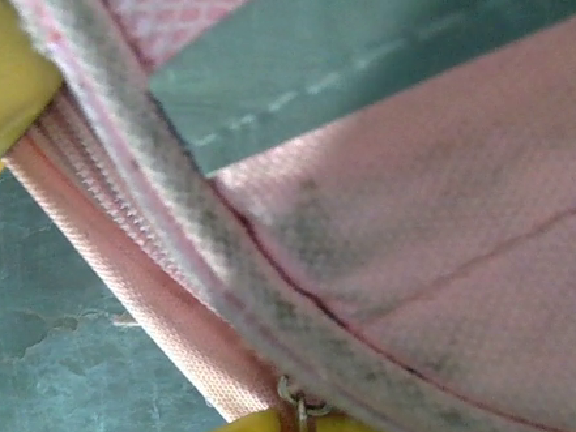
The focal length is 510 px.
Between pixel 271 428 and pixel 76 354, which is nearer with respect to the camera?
pixel 271 428

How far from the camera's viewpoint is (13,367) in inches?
6.83

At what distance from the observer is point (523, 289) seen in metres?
0.082

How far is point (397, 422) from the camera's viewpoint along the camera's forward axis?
79 mm

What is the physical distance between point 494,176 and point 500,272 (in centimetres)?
1.6

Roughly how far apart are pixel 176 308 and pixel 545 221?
0.082 metres

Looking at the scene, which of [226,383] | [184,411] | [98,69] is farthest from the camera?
[184,411]

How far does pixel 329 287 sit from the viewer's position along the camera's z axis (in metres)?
0.083

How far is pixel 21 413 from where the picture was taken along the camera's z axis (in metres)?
0.172

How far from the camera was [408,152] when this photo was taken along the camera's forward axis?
0.269 feet

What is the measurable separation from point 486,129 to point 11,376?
17.1 centimetres

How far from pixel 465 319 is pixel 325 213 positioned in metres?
0.029

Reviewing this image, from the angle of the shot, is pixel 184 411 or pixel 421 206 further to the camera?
pixel 184 411

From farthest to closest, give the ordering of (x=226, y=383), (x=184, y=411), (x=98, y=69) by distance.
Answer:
(x=184, y=411) > (x=226, y=383) > (x=98, y=69)

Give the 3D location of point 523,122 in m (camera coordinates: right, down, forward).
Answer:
(0.038, -0.015, 0.082)

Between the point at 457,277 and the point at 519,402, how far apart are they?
2.2 centimetres

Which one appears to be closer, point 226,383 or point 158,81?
point 158,81

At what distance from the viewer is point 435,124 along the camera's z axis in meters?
0.082

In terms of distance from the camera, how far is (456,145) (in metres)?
0.082

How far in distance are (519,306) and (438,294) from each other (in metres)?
0.013

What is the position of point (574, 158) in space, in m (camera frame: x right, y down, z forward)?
(0.047, -0.009, 0.082)

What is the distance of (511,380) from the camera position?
7.8cm

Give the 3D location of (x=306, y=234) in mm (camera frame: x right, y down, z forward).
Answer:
(3, 3, 82)
